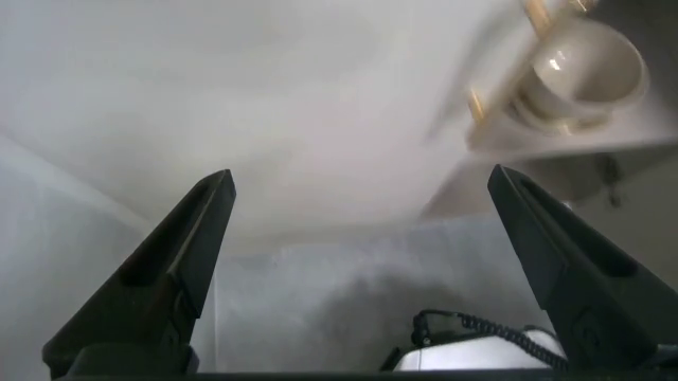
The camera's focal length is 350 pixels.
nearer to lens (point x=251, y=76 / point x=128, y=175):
point x=251, y=76
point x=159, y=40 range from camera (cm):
18
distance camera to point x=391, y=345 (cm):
77
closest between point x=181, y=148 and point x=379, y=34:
point x=379, y=34
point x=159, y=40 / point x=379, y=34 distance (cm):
12
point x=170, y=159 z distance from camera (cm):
31
